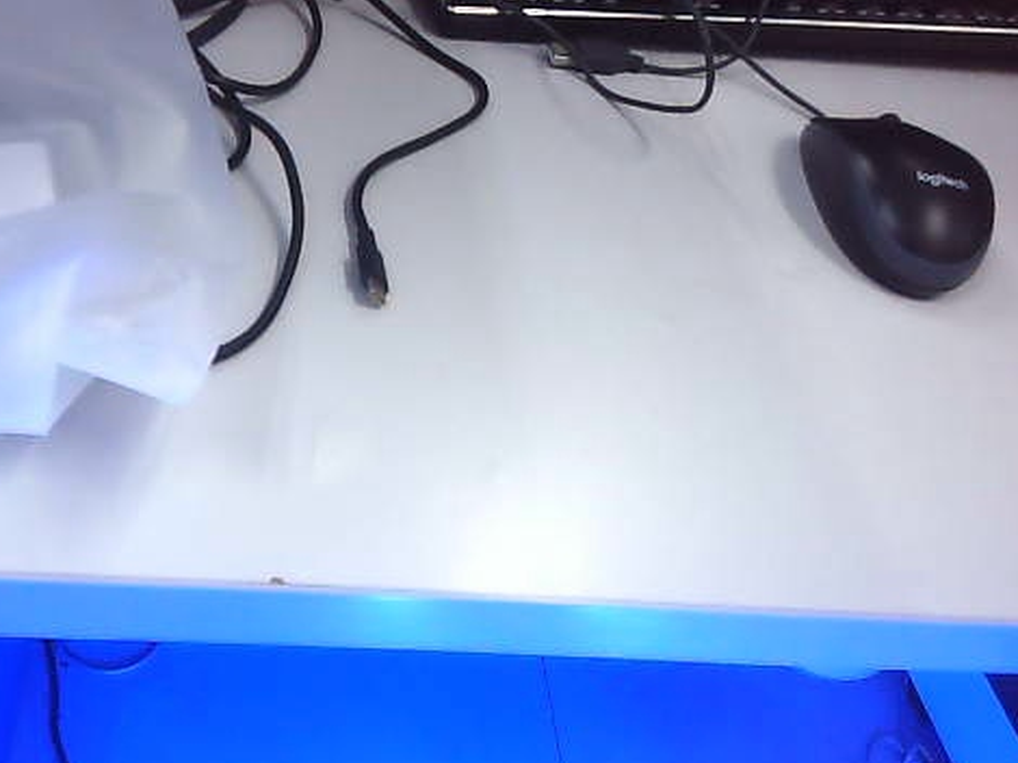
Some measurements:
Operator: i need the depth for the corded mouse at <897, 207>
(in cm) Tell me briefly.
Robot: Approximately 36.0 centimetres.
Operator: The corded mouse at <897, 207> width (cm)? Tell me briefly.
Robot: Close to 6.0 centimetres.
